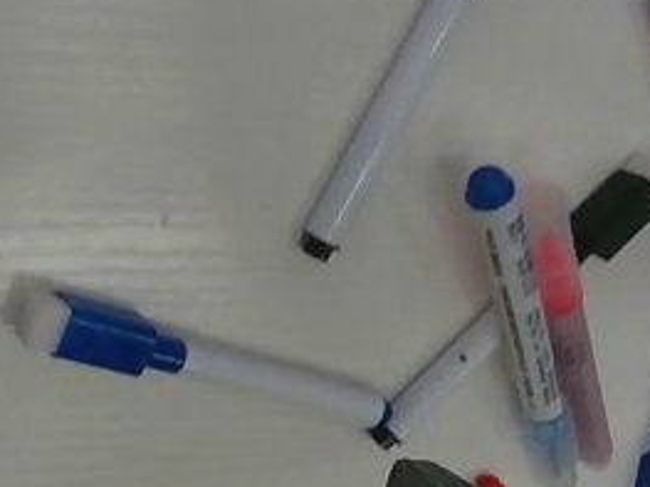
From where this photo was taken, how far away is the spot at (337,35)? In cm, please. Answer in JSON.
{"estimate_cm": 23.3}
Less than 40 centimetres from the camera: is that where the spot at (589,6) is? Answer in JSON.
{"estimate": true}
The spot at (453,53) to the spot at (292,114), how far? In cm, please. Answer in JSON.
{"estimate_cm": 4.6}
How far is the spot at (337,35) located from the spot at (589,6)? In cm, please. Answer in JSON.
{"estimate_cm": 7.5}
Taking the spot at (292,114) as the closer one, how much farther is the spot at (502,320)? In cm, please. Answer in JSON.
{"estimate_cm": 3.6}
